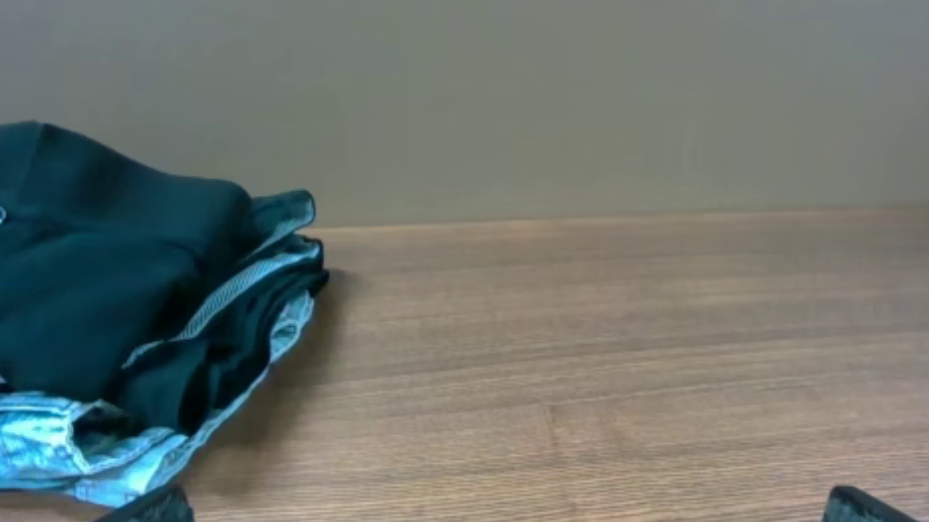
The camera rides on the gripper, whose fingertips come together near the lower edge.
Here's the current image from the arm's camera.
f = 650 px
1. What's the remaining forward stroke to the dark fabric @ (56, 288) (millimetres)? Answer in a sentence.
Along the gripper's pointing direction, the dark fabric @ (56, 288) lies ahead of the fingertips by 189mm.
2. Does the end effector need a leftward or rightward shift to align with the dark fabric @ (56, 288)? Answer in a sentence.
To center on the dark fabric @ (56, 288), the arm must translate left.
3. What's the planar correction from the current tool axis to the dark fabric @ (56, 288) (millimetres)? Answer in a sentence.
To center the dark fabric @ (56, 288) on the tool axis, the gripper moves 207mm to the left and 54mm down.
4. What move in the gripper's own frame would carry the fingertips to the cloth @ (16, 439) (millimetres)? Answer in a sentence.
Using the gripper's own axes, the move from the fingertips to the cloth @ (16, 439) is 218mm to the left, 109mm down and 151mm forward.
